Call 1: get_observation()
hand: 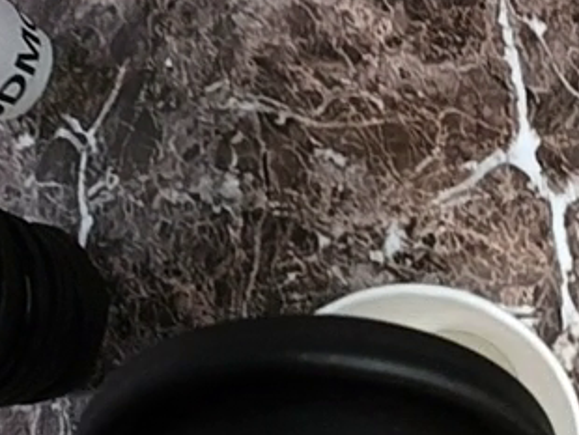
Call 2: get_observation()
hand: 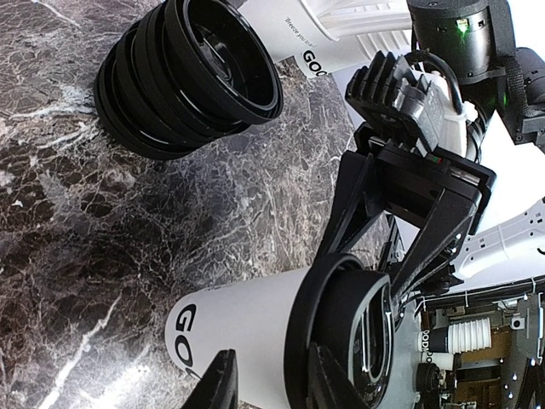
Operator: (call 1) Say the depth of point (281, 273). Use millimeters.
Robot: 283 mm
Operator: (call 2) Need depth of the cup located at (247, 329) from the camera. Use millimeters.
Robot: 106 mm
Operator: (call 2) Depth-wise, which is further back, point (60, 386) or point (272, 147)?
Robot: Point (272, 147)
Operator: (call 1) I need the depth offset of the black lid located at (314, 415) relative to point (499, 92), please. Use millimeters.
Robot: -183 mm
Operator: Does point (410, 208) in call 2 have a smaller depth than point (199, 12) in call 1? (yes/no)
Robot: Yes
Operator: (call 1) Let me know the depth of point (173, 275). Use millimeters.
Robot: 301 mm
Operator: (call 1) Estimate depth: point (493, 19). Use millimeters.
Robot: 266 mm
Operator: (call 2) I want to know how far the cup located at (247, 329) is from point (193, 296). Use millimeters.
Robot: 68 mm
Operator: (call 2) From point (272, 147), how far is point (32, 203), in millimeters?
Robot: 240 mm
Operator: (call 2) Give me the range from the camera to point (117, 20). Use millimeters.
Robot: 179 mm
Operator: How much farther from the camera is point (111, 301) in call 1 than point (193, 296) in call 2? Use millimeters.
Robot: 147 mm
